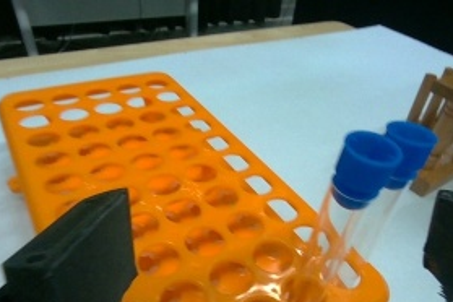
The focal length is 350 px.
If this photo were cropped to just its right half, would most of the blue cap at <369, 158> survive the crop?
yes
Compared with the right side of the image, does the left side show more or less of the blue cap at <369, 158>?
less
